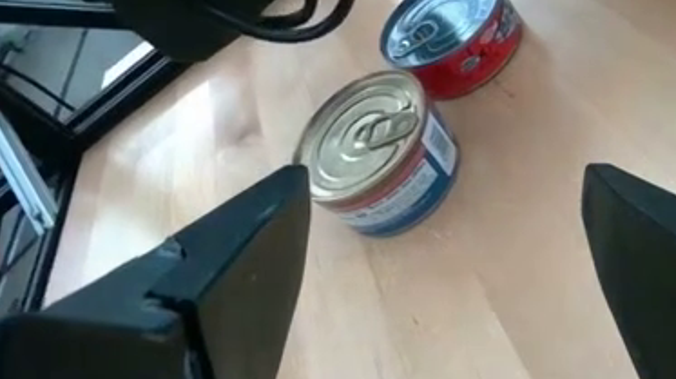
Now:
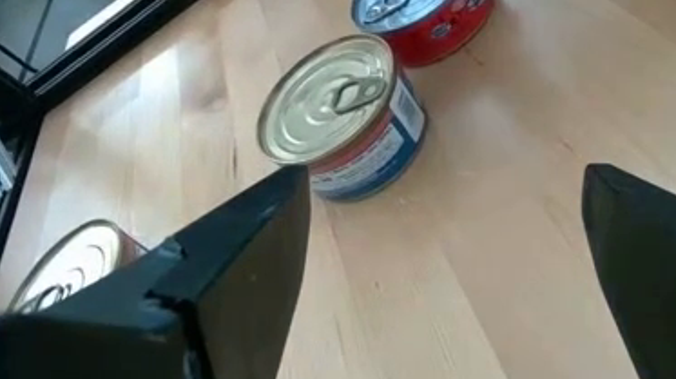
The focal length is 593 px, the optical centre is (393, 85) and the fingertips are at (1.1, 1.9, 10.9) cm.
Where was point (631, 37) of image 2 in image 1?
[661, 65]
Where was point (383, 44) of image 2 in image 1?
[412, 78]
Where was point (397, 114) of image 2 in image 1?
[429, 149]
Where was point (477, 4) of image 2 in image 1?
[505, 36]
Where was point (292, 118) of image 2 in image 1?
[327, 155]
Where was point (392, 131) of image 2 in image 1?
[425, 165]
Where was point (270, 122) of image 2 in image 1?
[305, 158]
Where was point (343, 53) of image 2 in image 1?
[373, 89]
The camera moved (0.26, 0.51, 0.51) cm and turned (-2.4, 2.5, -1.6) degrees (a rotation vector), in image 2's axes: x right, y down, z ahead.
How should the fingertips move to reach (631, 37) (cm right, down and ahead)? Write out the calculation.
In image 1: (661, 65)
Lens distortion: small
Corrected for the turn = (661, 65) rotated by (2.4, -2.5, 1.6) degrees = (632, 48)
Shift in y = 48 − 37 = 11 px
Pixels from centre = 48 − 85 = -37 px
Depth = (focal length × move down − pixels from centre × move ahead) / shift = (593 × 0.51 − (-37) × 0.51) / 11 = (302.43 − (-18.87)) / 11 = 321.3 / 11 = 29.2 cm
Right of the camera = (x − centre x) × depth / focal length = (631 − 393) × 29.2 / 593 = 11.7 cm
Down from the camera = (y − centre y) × depth / focal length = (37 − 85) × 29.2 / 593 = -2.4 cm
Offset = (right, down, depth) − fingertips = (11.7, -2.4, 29.2) − (1.1, 1.9, 10.9) = (10.6, -4.3, 18.3) cm
Between the fingers? no
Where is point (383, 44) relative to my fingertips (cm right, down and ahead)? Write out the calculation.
In image 1: (412, 78)
Lens distortion: small
Corrected for the turn = (412, 78) rotated by (2.4, -2.5, 1.6) degrees = (387, 53)
Shift in y = 53 − 44 = 9 px, too small to triangulate
Depth by eye ≈ 31.2 cm
Right of the camera = (x − centre x) × depth / focal length = (383 − 393) × 31.2 / 593 = -0.5 cm
Down from the camera = (y − centre y) × depth / focal length = (44 − 85) × 31.2 / 593 = -2.2 cm
Offset = (right, down, depth) − fingertips = (-0.5, -2.2, 31.2) − (1.1, 1.9, 10.9) = (-1.6, -4.1, 20.3) cm
Between the fingers? no
